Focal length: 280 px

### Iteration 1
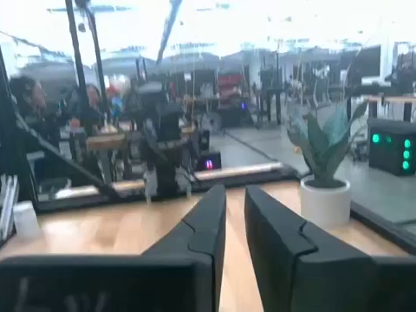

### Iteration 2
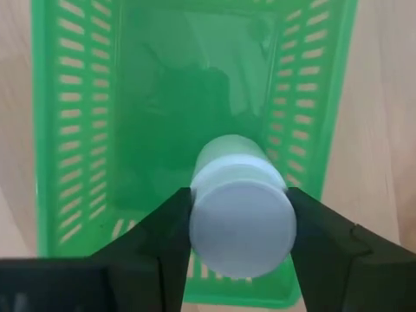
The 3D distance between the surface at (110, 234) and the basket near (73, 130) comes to 72 mm.
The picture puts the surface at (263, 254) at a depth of 87 mm.
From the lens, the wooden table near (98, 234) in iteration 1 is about 598 mm away.
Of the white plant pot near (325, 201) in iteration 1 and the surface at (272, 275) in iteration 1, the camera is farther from the white plant pot near (325, 201) in iteration 1.
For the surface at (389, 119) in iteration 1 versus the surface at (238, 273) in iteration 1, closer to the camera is the surface at (238, 273) in iteration 1.
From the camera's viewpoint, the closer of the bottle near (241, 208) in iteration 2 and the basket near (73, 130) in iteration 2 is the bottle.
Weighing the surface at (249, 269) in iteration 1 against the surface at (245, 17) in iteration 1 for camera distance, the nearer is the surface at (249, 269) in iteration 1.
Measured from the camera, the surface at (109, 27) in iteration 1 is 3705 mm away.
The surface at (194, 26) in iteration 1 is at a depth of 4386 mm.
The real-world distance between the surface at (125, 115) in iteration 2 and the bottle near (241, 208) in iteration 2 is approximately 100 mm.
